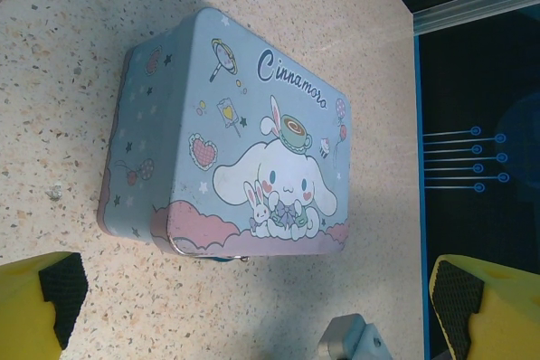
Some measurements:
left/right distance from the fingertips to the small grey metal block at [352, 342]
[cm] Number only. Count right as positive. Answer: 6.6
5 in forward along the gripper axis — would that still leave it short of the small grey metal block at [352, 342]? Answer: no
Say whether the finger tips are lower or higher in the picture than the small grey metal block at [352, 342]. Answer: higher
